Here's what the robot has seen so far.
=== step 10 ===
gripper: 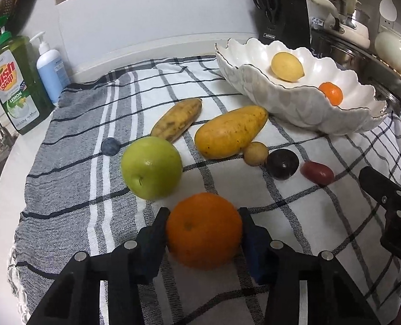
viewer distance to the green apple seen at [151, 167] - 11.7 cm.
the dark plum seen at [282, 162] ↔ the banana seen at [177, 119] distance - 10.9 cm.
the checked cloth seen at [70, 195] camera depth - 14.5 cm.
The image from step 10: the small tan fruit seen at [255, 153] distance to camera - 15.1 cm.
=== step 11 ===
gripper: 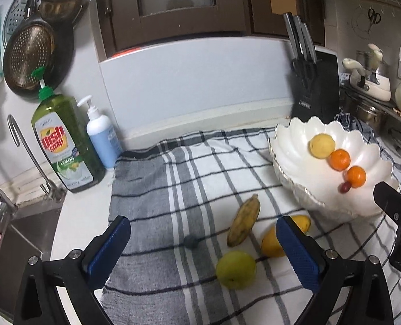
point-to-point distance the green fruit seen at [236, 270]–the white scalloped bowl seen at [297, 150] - 29.4 cm.
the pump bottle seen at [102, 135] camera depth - 33.1 cm.
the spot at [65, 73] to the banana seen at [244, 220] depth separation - 5.2 cm.
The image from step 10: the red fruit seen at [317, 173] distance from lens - 13.7 cm.
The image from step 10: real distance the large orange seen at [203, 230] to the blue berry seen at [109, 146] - 14.4 cm.
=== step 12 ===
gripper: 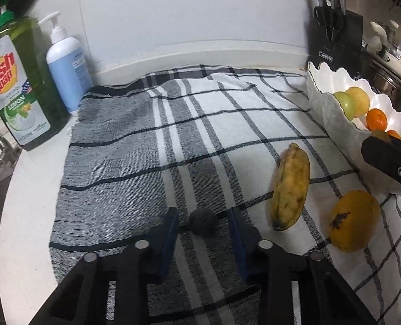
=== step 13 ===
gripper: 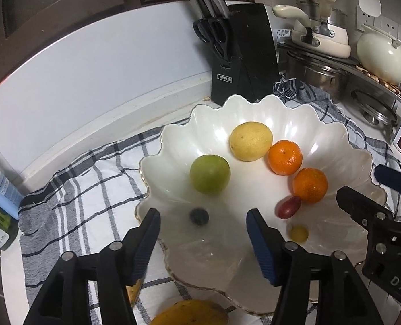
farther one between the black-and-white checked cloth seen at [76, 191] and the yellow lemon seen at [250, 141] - The black-and-white checked cloth.
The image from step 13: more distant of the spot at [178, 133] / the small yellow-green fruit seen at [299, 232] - The spot at [178, 133].
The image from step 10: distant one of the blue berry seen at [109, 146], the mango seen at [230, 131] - The blue berry.
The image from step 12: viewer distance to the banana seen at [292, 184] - 12.2 cm.
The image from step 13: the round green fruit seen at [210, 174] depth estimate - 19.6 cm.
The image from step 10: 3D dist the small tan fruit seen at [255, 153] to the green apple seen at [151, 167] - 8.9 cm.
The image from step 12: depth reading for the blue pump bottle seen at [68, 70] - 17.7 cm.
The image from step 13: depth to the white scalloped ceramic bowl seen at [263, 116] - 26.5 cm.
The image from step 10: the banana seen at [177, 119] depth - 17.5 cm.
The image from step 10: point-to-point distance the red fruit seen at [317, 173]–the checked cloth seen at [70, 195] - 24.5 cm.
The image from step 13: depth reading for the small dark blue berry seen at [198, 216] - 19.2 cm.
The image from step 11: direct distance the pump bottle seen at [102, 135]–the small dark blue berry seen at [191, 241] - 27.7 cm.
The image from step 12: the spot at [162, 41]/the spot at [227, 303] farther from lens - The spot at [162, 41].
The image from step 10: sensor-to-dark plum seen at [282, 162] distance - 13.8 cm.
